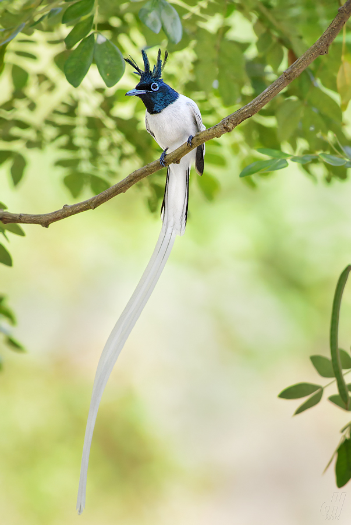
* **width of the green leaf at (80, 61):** 22 mm
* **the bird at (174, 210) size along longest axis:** 451 mm
